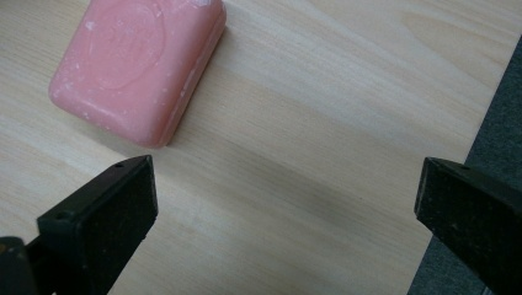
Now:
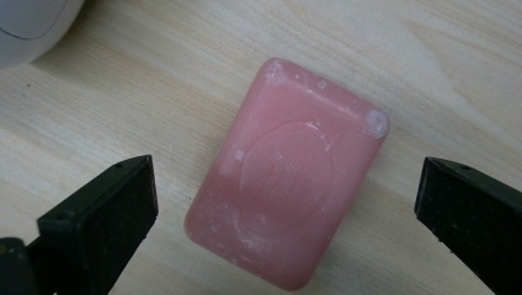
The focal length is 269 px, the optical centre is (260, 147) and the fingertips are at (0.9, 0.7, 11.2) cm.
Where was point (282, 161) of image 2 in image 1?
[122, 27]
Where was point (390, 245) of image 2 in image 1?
[251, 128]
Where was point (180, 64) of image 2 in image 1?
out of view
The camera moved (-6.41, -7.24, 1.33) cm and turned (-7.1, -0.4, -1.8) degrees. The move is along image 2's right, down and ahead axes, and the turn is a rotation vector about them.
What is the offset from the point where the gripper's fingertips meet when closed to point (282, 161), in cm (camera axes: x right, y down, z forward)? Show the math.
Match in image 1: (122, 27)
Lens distortion: small
Without the rotation = (122, 27) rotated by (7.1, 0.4, 1.8) degrees = (120, -20)
Shift in y = -20 - 161 = -181 px
Pixels from centre = -20 - 147 = -167 px
Depth = (focal length * move down - pixels from centre * move ahead) / shift = (269 * (-7.24) - (-167) * 1.33) / (-181) = (-1947.56 - (-222.11)) / (-181) = -1725.45 / (-181) = 9.5 cm
Right of the camera = (x - centre x) * depth / focal length = (282 - 260) * 9.5 / 269 = 0.8 cm
Down from the camera = (y - centre y) * depth / focal length = (161 - 147) * 9.5 / 269 = 0.5 cm
From the fingertips = (right, down, depth) - fingertips = (0.8, 0.5, 9.5) - (0.9, 0.7, 11.2) = (-0.1, -0.2, -1.7) cm
Would closing now pinch that exact spot? yes
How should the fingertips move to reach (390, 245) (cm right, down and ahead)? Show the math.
Match in image 1: (251, 128)
Lens distortion: small
Without the rotation = (251, 128) rotated by (7.1, 0.4, 1.8) degrees = (254, 94)
Shift in y = 94 - 245 = -151 px
Pixels from centre = 94 - 147 = -53 px
Depth = (focal length * move down - pixels from centre * move ahead) / shift = (269 * (-7.24) - (-53) * 1.33) / (-151) = (-1947.56 - (-70.49)) / (-151) = -1877.07 / (-151) = 12.4 cm
Right of the camera = (x - centre x) * depth / focal length = (390 - 260) * 12.4 / 269 = 6.0 cm
Down from the camera = (y - centre y) * depth / focal length = (245 - 147) * 12.4 / 269 = 4.5 cm
From the fingertips = (right, down, depth) - fingertips = (6.0, 4.5, 12.4) - (0.9, 0.7, 11.2) = (5.1, 3.8, 1.2) cm
Would closing now pinch that exact spot? no
